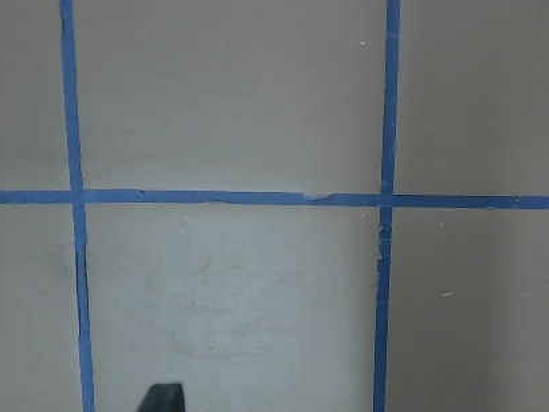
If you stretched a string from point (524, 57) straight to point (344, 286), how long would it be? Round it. Close to 9 inches.
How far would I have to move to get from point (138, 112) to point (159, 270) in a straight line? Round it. Approximately 5 inches.
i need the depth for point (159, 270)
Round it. Roughly 20 inches from the viewpoint.
